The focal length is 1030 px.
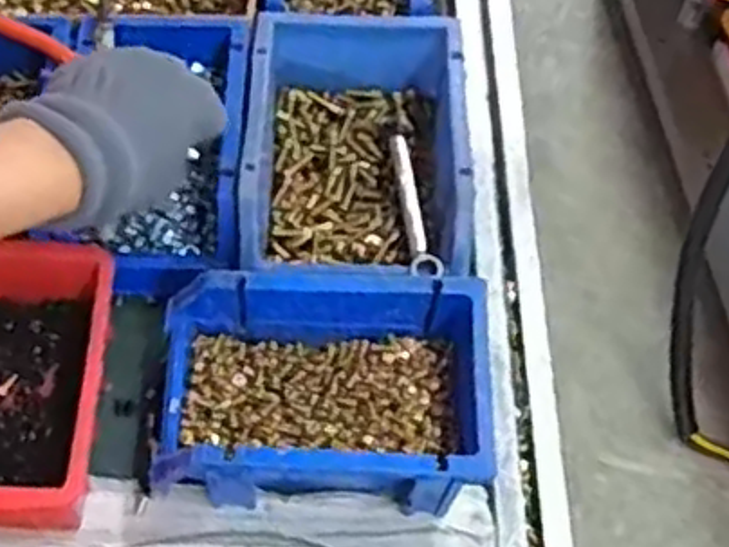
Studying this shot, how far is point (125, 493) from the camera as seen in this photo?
0.514m

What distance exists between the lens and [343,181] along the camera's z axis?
0.620m

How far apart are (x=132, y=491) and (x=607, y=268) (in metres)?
0.313

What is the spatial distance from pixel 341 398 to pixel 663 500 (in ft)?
0.599

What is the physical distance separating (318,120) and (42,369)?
224 millimetres

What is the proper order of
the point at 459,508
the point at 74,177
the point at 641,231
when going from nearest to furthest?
the point at 74,177, the point at 459,508, the point at 641,231

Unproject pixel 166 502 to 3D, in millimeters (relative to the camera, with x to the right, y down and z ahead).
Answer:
(-99, 116, 510)

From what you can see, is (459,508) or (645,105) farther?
(645,105)

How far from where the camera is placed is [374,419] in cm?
52.3

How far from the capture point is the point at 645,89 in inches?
28.20

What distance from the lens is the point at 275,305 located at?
21.19 inches

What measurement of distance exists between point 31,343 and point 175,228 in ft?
0.345

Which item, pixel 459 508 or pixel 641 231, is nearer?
pixel 459 508

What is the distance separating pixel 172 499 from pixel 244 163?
17.7cm

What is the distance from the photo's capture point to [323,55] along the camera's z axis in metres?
0.620

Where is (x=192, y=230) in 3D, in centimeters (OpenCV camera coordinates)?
(-9.9, -2.5, 58.9)

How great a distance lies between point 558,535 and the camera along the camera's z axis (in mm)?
550

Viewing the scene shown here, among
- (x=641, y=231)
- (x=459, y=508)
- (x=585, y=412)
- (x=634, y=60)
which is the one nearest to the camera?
(x=459, y=508)

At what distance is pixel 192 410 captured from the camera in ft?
1.661

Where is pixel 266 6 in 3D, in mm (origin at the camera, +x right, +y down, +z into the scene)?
(-60, -161, 626)

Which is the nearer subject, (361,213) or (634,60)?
(361,213)

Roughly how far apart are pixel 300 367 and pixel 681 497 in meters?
0.215

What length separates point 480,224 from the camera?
25.67 inches
